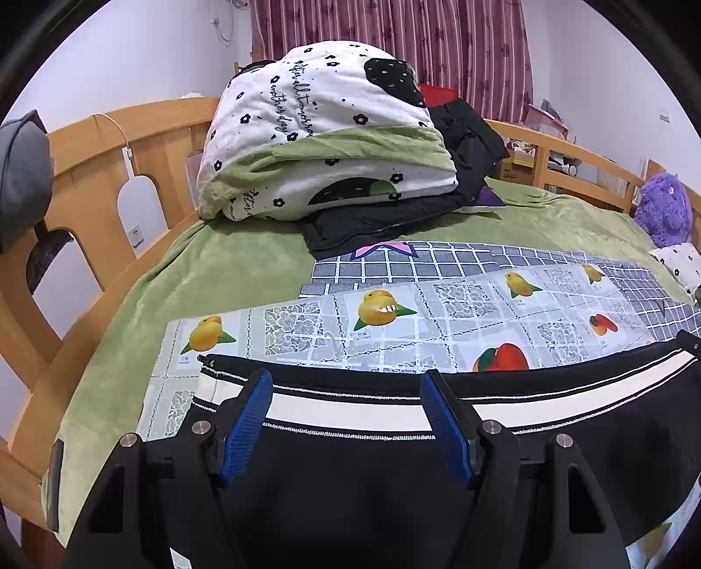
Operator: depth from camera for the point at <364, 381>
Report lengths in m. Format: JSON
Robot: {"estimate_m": 0.259}
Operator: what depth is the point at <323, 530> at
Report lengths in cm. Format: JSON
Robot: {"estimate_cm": 16.1}
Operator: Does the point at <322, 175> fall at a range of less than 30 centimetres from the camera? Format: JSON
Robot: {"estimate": false}
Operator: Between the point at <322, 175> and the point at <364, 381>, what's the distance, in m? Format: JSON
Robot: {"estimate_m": 0.399}
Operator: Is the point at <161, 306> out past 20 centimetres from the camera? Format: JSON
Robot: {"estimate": true}
